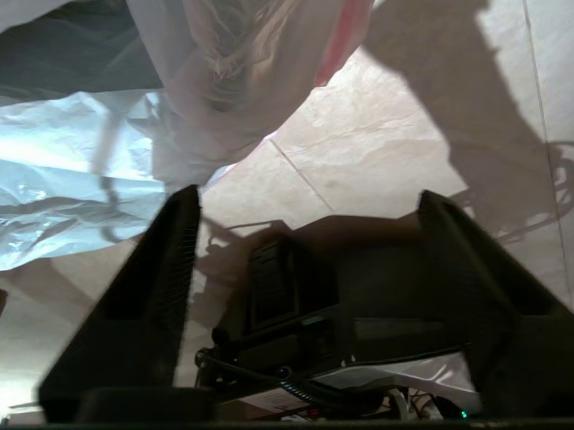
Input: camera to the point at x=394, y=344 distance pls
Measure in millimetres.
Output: 451 mm
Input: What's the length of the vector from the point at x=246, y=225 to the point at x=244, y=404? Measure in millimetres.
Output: 262 mm
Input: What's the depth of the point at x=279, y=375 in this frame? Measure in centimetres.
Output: 45.2 cm
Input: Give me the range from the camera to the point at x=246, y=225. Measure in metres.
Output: 0.625 m
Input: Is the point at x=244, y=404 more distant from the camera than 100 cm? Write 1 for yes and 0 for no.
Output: 0
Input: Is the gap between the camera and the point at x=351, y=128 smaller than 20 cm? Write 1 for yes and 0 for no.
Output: 0
